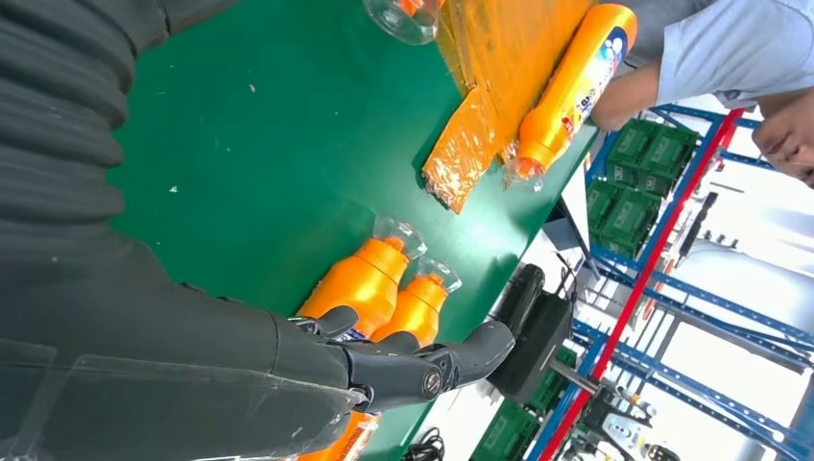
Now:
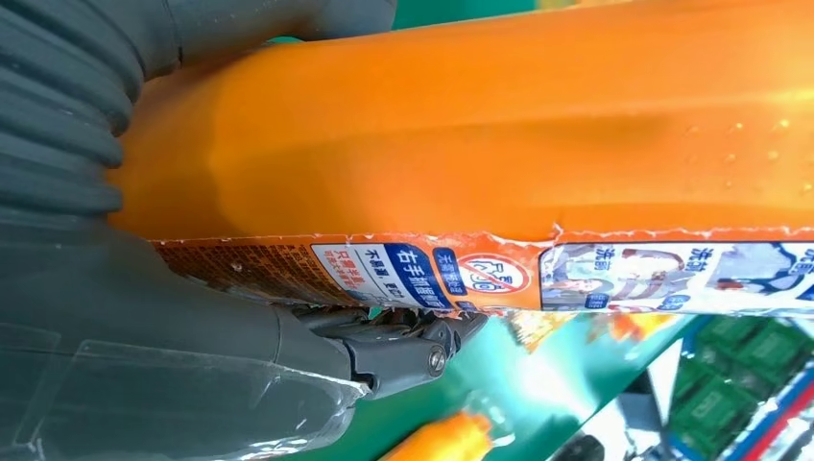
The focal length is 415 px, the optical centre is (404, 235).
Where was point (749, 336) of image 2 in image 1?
[646, 146]
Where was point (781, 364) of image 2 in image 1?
[673, 161]
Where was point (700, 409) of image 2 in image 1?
[619, 219]
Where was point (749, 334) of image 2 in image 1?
[646, 144]
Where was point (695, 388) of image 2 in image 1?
[612, 203]
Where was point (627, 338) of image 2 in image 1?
[533, 174]
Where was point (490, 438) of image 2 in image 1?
[444, 287]
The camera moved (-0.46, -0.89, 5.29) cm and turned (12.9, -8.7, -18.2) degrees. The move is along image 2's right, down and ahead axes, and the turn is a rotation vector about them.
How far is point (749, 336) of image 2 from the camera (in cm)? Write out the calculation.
Same point in image 1: (646, 146)
Lens distortion: small
Without the rotation = (646, 146) rotated by (-12.9, 8.7, 18.2) degrees = (741, 334)
Parallax in x = 741 - 749 = -8 px, too small to triangulate
Depth ≈ 225.1 cm
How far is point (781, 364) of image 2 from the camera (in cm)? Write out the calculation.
Same point in image 1: (673, 161)
Lens distortion: small
Without the rotation = (673, 161) rotated by (-12.9, 8.7, 18.2) degrees = (771, 361)
Parallax in x = 771 - 781 = -10 px
Pixels from centre = 771 - 404 = 367 px
Depth = (focal length · move right - pixels from centre · move ahead) / parallax = (415 · (-0.46) - 367 · 5.29) / (-10) = (-190.9 - 1941.43) / (-10) = -2132.33 / (-10) = 213.2 cm
